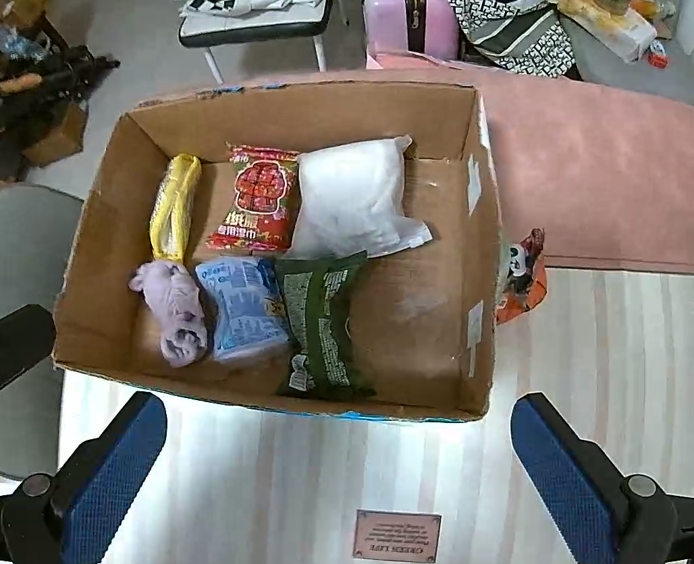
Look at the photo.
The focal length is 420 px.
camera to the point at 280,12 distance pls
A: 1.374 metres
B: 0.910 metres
B
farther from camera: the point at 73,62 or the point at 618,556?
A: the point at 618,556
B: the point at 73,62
B
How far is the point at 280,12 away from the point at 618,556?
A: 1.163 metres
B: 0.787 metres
A
